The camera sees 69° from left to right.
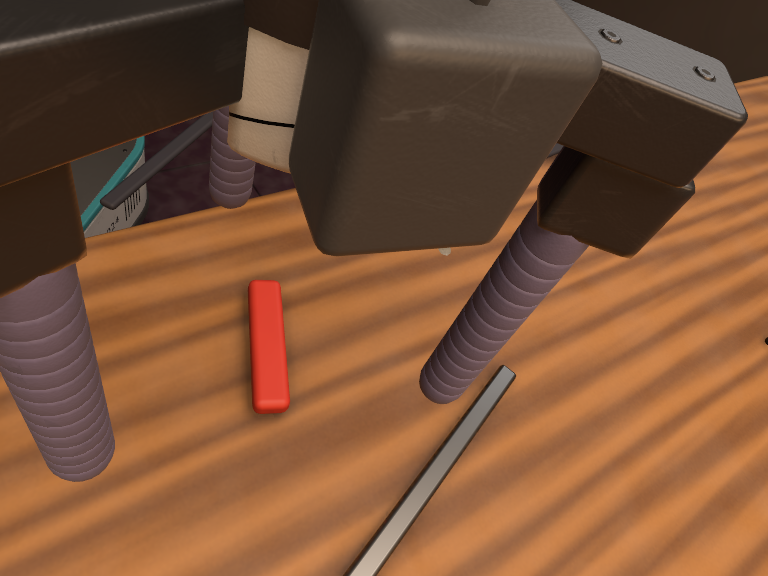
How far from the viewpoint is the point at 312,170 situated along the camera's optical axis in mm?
78

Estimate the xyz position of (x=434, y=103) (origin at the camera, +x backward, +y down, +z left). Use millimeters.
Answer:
(-64, -21, -6)

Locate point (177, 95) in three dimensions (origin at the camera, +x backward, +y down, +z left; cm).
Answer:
(-7.8, -2.7, 2.9)

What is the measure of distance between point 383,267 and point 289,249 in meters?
0.074

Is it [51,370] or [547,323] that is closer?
[51,370]

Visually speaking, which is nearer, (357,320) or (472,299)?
(472,299)

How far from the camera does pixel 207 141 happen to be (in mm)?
1560

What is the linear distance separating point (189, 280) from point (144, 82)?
321 millimetres

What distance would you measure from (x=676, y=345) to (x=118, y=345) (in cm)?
43.5

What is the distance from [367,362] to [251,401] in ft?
0.269

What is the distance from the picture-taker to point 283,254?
413 millimetres

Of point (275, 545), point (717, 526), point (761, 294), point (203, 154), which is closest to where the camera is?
point (275, 545)

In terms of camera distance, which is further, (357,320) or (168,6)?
(357,320)

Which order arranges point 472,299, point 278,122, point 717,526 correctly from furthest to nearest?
point 717,526
point 472,299
point 278,122

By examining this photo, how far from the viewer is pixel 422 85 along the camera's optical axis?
0.061 metres

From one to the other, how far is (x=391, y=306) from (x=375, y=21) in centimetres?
35.8

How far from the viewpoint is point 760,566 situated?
0.371 metres

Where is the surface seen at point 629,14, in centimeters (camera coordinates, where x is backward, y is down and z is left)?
(-276.3, -135.8, -121.9)

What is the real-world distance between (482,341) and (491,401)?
226mm

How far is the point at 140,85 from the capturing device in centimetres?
7.2

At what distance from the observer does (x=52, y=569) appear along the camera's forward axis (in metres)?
0.261

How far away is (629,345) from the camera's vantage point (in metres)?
0.460

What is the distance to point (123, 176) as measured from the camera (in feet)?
3.515
